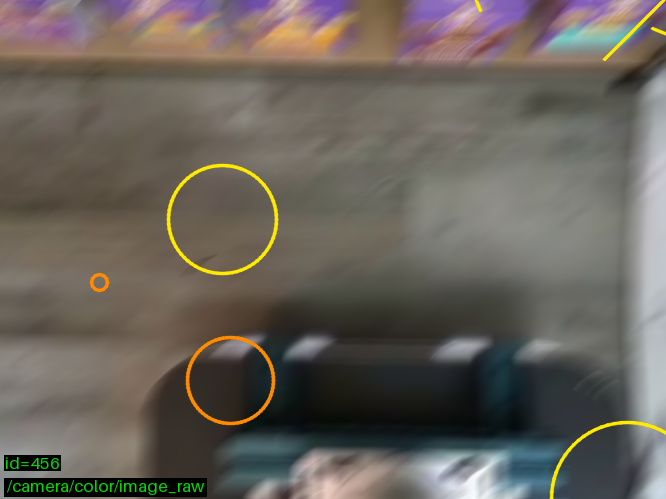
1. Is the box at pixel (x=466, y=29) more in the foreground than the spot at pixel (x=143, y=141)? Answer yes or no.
Yes
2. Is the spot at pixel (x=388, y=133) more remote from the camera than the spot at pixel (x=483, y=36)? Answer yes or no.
Yes
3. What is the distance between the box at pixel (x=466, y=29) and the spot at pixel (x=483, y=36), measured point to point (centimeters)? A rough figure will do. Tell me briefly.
They're about 4 cm apart.
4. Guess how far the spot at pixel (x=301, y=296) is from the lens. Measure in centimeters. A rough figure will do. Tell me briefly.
Close to 100 cm.
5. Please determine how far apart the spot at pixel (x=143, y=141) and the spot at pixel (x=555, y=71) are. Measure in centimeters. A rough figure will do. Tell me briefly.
Straight line: 66 cm.
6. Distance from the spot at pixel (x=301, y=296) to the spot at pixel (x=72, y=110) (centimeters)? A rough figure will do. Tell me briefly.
I'd say 47 cm.
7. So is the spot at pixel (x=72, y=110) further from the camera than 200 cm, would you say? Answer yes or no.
No
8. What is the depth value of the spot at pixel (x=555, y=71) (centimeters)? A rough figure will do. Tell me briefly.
Close to 99 cm.
